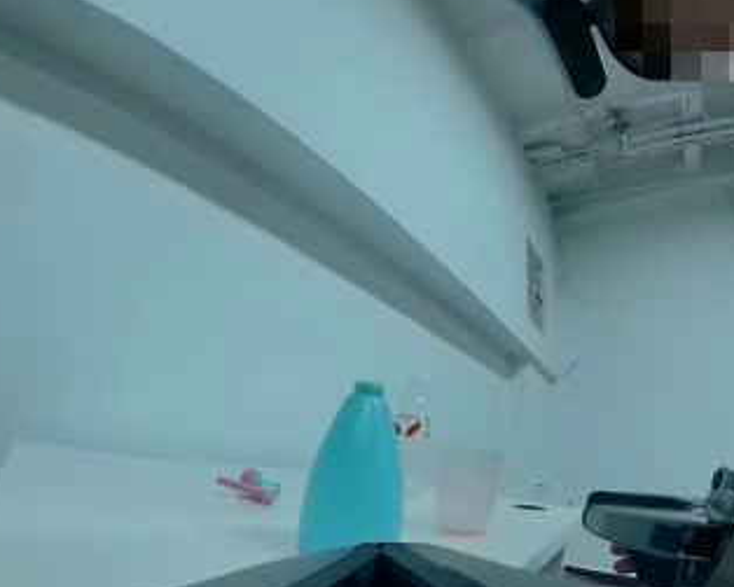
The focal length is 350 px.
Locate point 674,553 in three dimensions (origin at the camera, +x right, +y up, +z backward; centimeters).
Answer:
(21.8, -16.7, -15.3)

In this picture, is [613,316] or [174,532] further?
[613,316]

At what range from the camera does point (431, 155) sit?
4.340 ft

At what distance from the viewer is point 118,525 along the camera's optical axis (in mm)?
198

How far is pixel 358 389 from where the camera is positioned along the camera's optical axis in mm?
274

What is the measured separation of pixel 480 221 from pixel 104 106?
4.666 ft

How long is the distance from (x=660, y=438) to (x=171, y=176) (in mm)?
2873

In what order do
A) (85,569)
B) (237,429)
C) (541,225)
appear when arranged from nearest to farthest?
(85,569)
(237,429)
(541,225)

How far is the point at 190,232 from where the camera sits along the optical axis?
29.53 inches

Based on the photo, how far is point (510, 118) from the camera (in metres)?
2.35

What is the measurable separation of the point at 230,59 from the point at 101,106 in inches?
11.34

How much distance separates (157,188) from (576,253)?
2.98m

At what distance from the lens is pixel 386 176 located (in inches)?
42.16

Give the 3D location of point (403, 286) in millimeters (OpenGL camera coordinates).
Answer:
(134, 28, -1320)

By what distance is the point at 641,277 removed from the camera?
2.33 metres

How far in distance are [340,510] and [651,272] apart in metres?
3.03

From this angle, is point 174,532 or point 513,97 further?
point 513,97

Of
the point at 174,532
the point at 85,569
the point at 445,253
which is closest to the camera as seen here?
the point at 85,569

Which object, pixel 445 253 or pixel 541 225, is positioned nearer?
pixel 445 253

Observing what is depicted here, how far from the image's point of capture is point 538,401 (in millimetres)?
2202

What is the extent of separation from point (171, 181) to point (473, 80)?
5.976 feet

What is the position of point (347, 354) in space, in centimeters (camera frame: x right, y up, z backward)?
(-6.0, -17.9, -103.7)

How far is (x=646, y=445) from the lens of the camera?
6.045 feet
